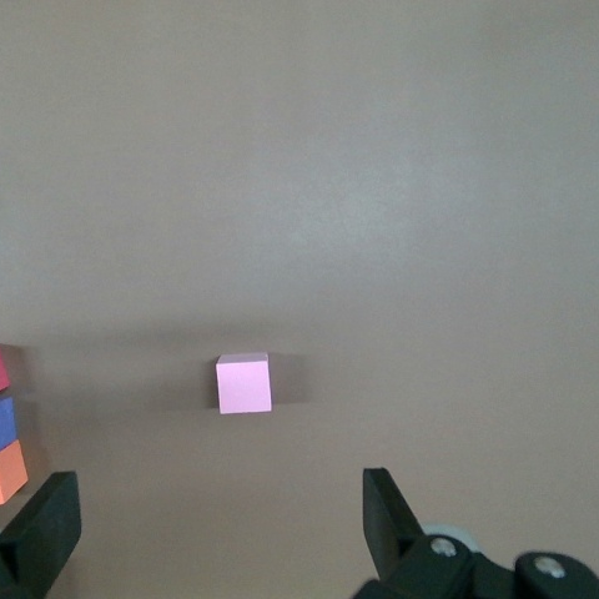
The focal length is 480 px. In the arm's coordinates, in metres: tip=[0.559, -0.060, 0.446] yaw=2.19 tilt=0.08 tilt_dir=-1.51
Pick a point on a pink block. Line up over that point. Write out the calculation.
Pink block: pixel (243, 373)
Where the gripper would land: (266, 322)
Gap right in the picture ≈ -0.024 m
Gap up in the picture ≈ -0.053 m
Picture right, in the arm's axes = (cos(yaw), sin(yaw)) = (cos(2.19), sin(2.19)) = (-0.580, 0.814)
Picture up, in the arm's axes = (-sin(yaw), cos(yaw)) = (-0.814, -0.580)
Move = gap right × picture right + gap up × picture up = -0.024 × (-0.580, 0.814) + (-0.053) × (-0.814, -0.580) = (0.057, 0.011) m
New position = tip + move = (0.559, -0.060) + (0.057, 0.011) = (0.616, -0.049) m
Length of the move = √(0.057² + 0.011²) = 0.058 m
Already lined up (within 0.02 m)? 0.058 ≥ 0.02, so no
